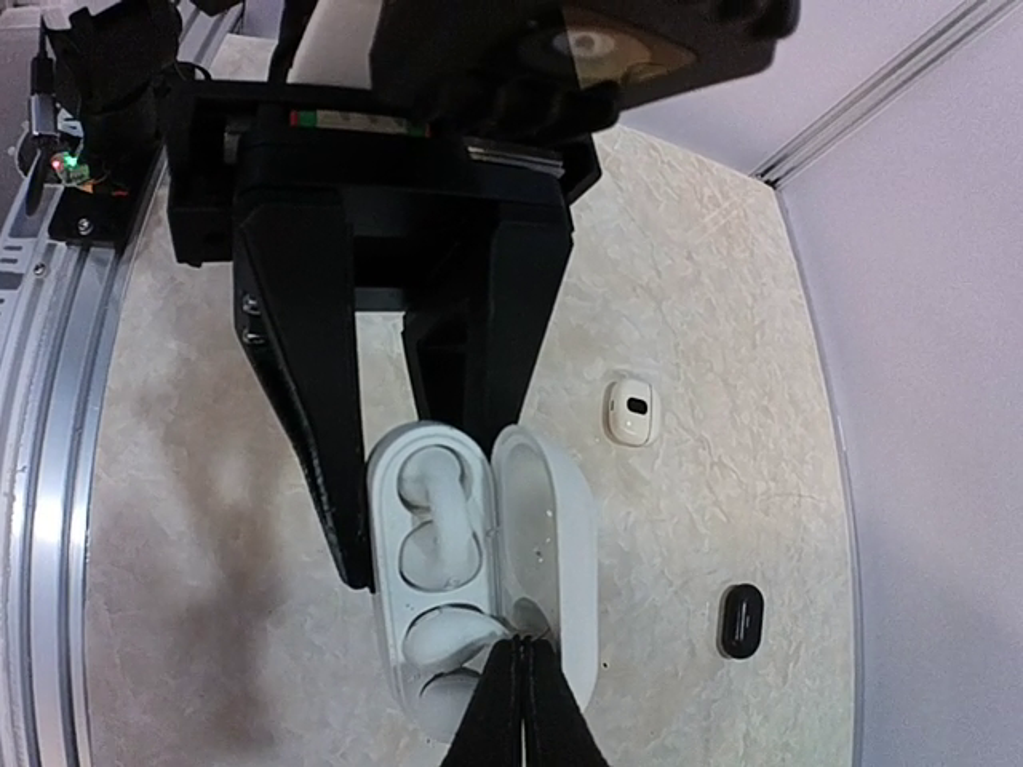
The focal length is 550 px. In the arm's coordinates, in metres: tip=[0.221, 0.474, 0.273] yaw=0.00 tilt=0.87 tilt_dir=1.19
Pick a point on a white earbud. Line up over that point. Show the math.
White earbud: pixel (441, 560)
Spot straight below the gripper: (358, 600)
Error right in the image: about -0.014 m (measured parallel to the ground, though from here the point appears right of the landing spot)
Error up in the image: about 0.020 m
Image right, in the arm's axes = (cos(yaw), sin(yaw)) = (cos(0.00), sin(0.00)) = (1.000, 0.000)
Image up, in the arm's axes = (-sin(yaw), cos(yaw)) = (0.000, 1.000)
Move = error right * image right + error up * image up = -0.014 * (1.000, 0.000) + 0.020 * (0.000, 1.000) = (-0.014, 0.020) m
New position = tip + move = (0.221, 0.474) + (-0.014, 0.020) = (0.207, 0.494) m
Distance to move = sqrt((-0.014)^2 + 0.020^2) = 0.024 m
Lined up already (within 0.02 m)? 0.024 >= 0.02, so no
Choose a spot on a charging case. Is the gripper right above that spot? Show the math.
Charging case: pixel (531, 502)
Spot straight below the gripper: (358, 600)
Error right in the image: about 0.001 m
Error up in the image: about 0.030 m
Image right, in the arm's axes = (cos(yaw), sin(yaw)) = (cos(0.00), sin(0.00)) = (1.000, 0.000)
Image up, in the arm's axes = (-sin(yaw), cos(yaw)) = (0.000, 1.000)
Move = error right * image right + error up * image up = 0.001 * (1.000, 0.000) + 0.030 * (0.000, 1.000) = (0.001, 0.030) m
New position = tip + move = (0.221, 0.474) + (0.001, 0.030) = (0.222, 0.504) m
Distance to move = sqrt(0.001^2 + 0.030^2) = 0.030 m
Lined up (within 0.02 m)? 0.030 >= 0.02, so no
